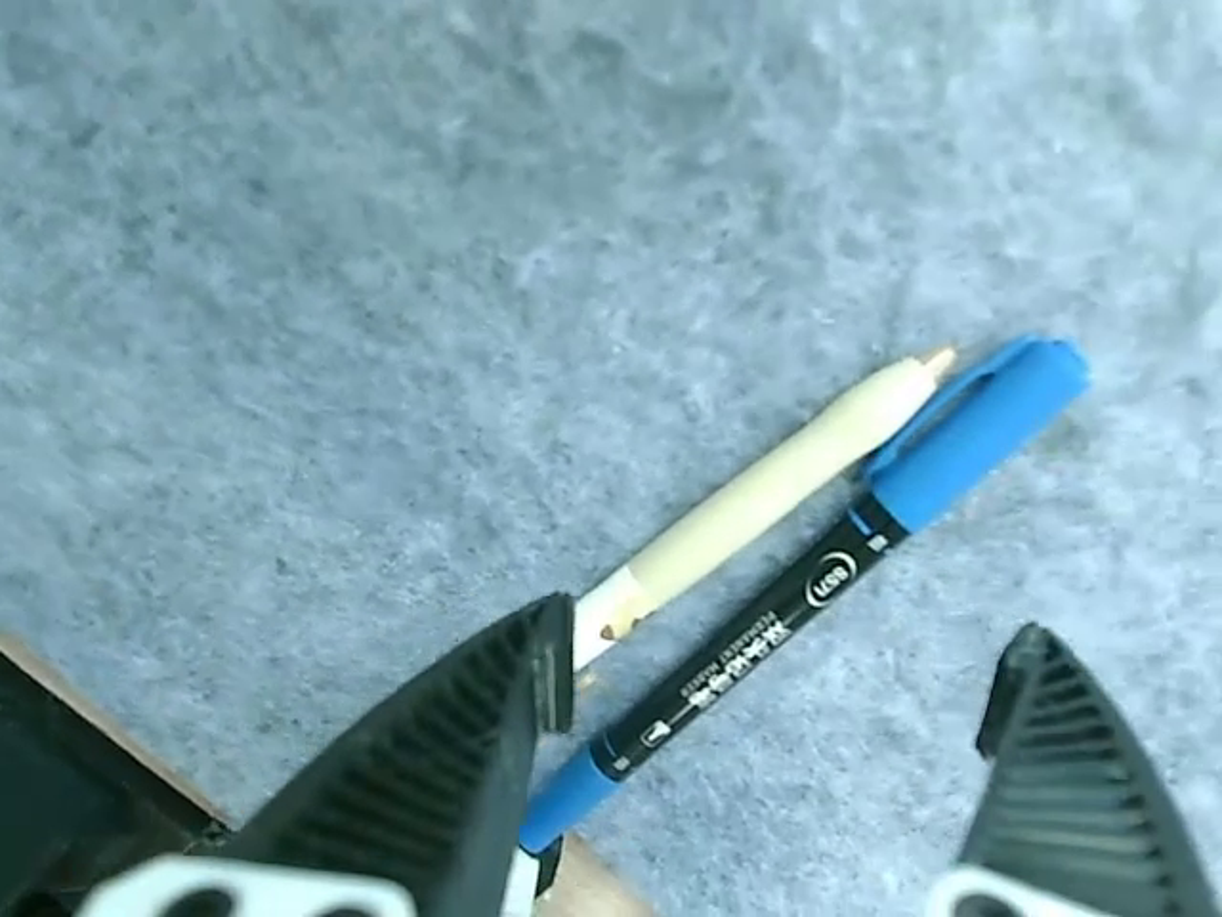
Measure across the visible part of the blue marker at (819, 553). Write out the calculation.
Physical size ≈ 12.9 cm
Edges: (544, 787), (1067, 344)
Size in the image = √((1067 - 544)² + (787 - 344)²) = 685 px
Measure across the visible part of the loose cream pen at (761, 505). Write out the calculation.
Physical size ≈ 1.1 cm
Edges: (738, 474), (775, 523)
Size in the image = √((775 - 738)² + (523 - 474)²) = 61 px
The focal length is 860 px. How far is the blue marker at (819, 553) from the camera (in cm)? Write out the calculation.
Depth = focal length · physical size / size in the image = 860 · 12.9 / 685 = 16.2 cm
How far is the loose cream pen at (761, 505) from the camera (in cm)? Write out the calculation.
Depth = focal length · physical size / size in the image = 860 · 1.1 / 61 = 15.5 cm
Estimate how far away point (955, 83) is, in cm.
13.8
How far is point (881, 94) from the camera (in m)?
0.139
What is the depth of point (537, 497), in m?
0.159
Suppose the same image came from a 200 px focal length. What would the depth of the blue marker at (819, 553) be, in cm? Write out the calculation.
Depth = focal length · physical size / size in the image = 200 · 12.9 / 685 = 3.8 cm
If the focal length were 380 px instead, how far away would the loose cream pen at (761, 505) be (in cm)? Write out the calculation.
Depth = focal length · physical size / size in the image = 380 · 1.1 / 61 = 6.9 cm
